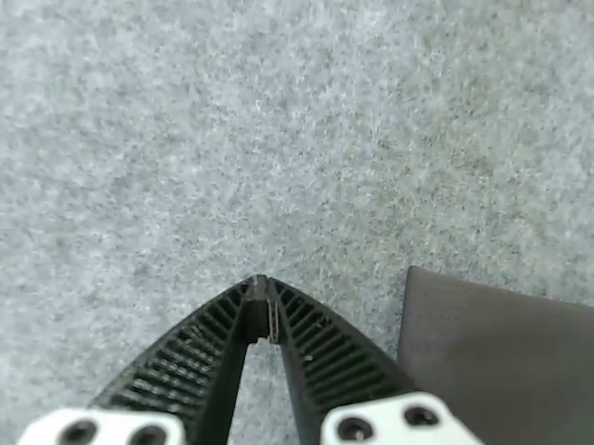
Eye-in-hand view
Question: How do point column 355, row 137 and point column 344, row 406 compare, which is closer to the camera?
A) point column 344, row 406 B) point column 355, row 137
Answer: A)

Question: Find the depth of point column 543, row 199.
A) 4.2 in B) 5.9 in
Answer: B)

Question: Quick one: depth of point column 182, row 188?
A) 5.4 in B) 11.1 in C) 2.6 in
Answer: A)

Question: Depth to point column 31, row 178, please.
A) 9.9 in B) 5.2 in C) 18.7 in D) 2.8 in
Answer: B)

